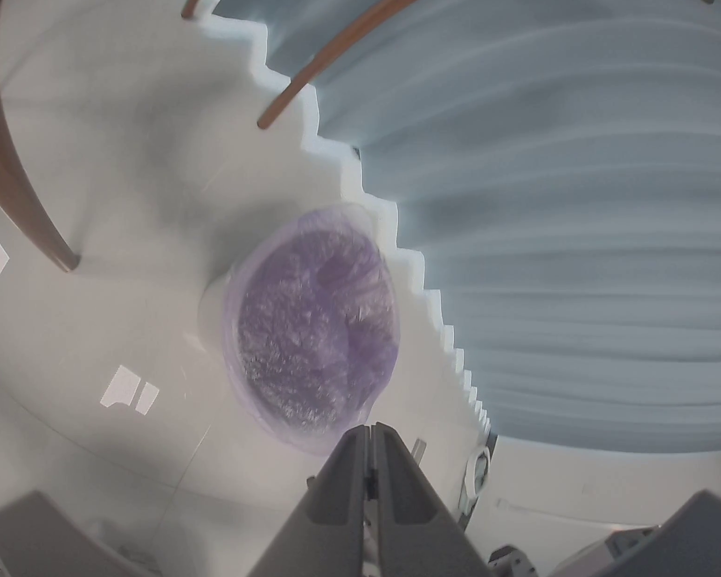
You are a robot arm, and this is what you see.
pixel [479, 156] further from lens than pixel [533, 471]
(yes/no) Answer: No
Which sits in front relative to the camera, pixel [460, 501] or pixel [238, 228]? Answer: pixel [238, 228]
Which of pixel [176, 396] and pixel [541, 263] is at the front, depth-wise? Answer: Pixel [176, 396], it seems.
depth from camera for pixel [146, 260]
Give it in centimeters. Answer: Estimated at 29.9 centimetres.
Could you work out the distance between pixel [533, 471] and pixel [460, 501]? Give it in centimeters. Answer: They're about 66.7 centimetres apart.
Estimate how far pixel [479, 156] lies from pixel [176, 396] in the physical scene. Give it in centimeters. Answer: About 74.2 centimetres, straight-line.
